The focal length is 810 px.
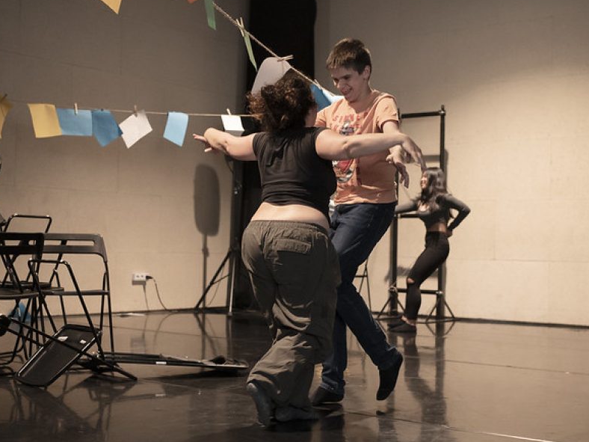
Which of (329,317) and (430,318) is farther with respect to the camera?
(430,318)

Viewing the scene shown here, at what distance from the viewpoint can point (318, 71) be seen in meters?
8.60

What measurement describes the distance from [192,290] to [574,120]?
13.0 ft

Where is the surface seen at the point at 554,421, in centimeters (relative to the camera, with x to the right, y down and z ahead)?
(95, 73, 292)

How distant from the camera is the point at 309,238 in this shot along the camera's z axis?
8.79ft

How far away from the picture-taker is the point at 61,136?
693 centimetres

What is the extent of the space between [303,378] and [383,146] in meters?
0.83

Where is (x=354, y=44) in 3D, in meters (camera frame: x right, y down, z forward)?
(0.24, -0.71, 3.24)

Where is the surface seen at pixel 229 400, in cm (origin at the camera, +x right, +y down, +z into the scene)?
(-26, 72, 324)

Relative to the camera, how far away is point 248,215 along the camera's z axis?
8.30m

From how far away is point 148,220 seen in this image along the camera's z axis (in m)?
7.67

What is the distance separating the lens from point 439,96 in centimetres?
786

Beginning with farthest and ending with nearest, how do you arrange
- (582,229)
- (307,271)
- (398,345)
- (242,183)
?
(242,183), (582,229), (398,345), (307,271)

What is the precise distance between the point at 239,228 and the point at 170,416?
5.46 meters

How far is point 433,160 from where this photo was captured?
7870 millimetres

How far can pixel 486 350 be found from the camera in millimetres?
5094

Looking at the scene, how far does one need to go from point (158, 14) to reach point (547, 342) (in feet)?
15.3

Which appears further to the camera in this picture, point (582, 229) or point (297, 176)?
point (582, 229)

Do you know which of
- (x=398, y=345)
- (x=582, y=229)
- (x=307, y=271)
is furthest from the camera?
(x=582, y=229)

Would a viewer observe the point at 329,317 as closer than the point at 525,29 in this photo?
Yes

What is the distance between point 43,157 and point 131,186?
3.12ft

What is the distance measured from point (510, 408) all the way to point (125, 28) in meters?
5.50

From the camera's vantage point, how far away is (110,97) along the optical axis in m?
7.25
